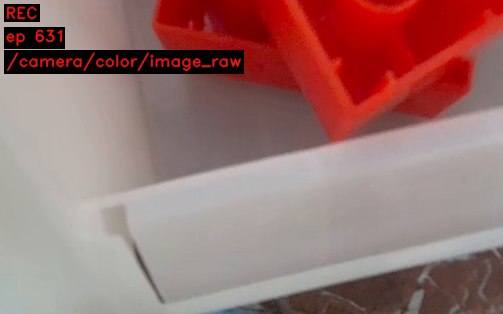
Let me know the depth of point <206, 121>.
11.0 cm
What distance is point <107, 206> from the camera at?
6.1 cm
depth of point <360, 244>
7.1 cm
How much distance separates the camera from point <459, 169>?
6.6 cm
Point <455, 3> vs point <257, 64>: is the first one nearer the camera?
yes
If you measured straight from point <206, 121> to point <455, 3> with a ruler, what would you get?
6.1 cm
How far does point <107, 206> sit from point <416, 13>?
5.3 cm
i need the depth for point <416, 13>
6.8 cm
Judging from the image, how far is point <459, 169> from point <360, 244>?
1.9 cm
